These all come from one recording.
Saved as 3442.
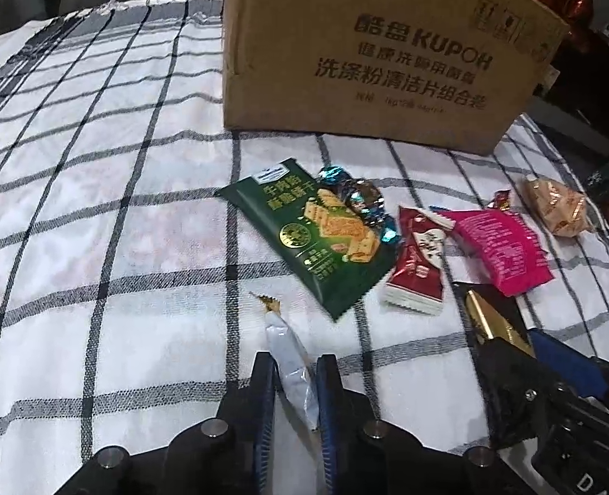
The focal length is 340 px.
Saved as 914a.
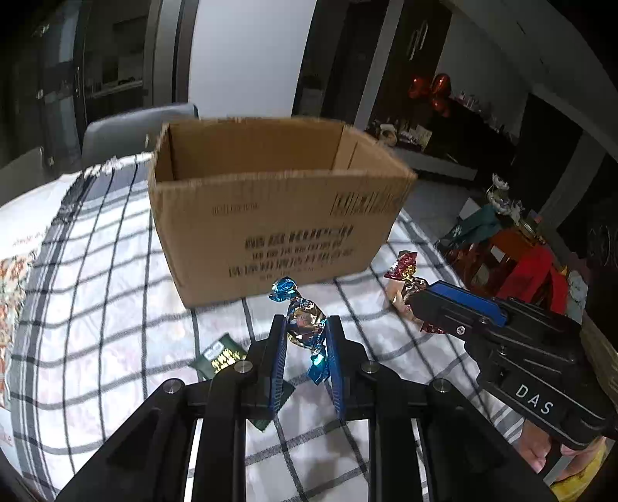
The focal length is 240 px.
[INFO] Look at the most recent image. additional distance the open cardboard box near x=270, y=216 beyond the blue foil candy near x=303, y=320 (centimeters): 6
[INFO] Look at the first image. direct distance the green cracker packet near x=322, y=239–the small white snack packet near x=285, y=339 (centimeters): 6
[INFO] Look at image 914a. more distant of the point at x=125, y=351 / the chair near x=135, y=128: chair near x=135, y=128
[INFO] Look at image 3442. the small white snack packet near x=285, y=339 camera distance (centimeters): 12
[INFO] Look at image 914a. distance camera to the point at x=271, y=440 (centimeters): 16
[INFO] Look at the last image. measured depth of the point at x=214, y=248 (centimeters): 18
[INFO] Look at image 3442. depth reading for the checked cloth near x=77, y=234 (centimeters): 15
